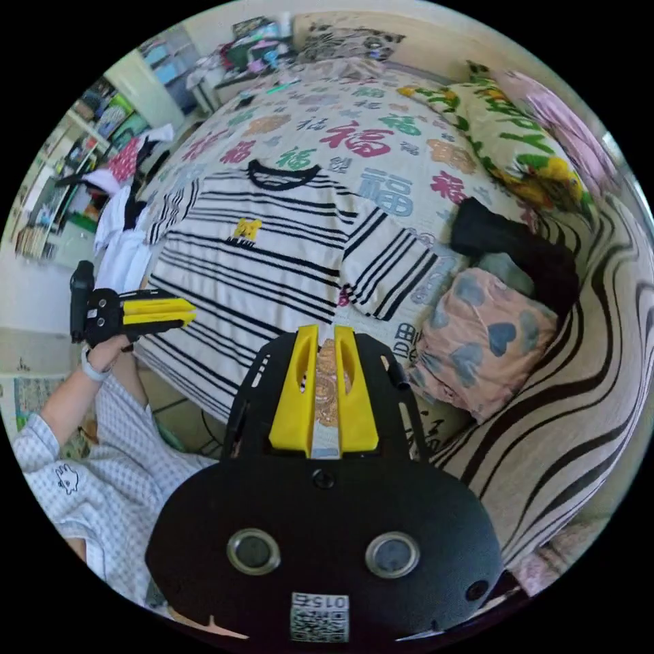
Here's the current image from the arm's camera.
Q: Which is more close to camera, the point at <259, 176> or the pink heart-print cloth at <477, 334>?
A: The pink heart-print cloth at <477, 334>
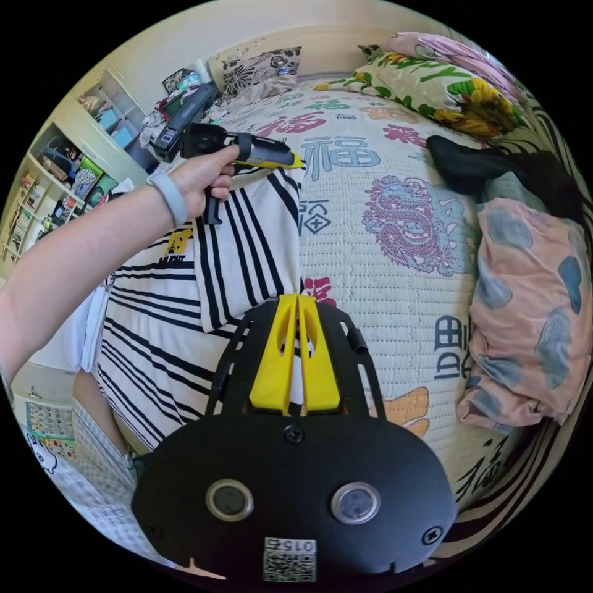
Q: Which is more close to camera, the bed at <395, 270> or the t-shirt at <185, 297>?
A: The bed
